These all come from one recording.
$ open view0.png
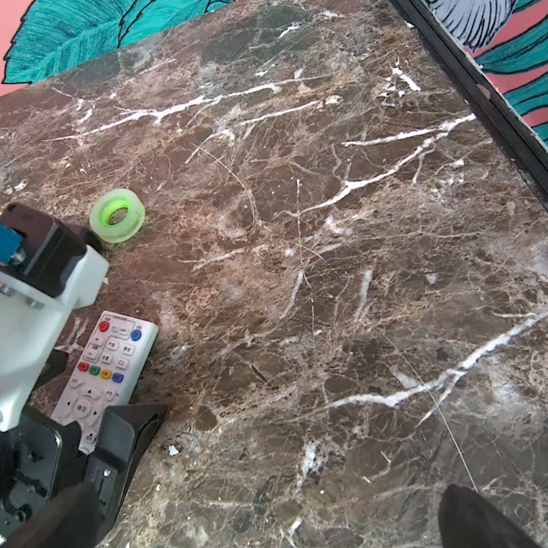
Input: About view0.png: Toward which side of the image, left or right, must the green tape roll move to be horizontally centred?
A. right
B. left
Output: A
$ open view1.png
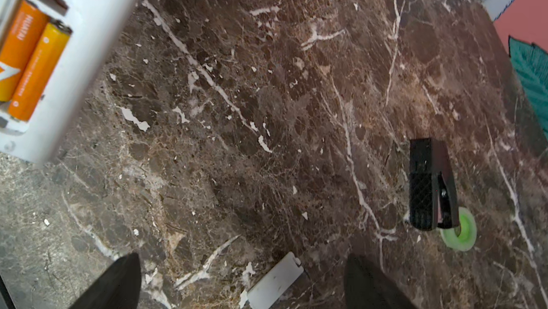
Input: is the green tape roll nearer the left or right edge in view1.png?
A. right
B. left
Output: A
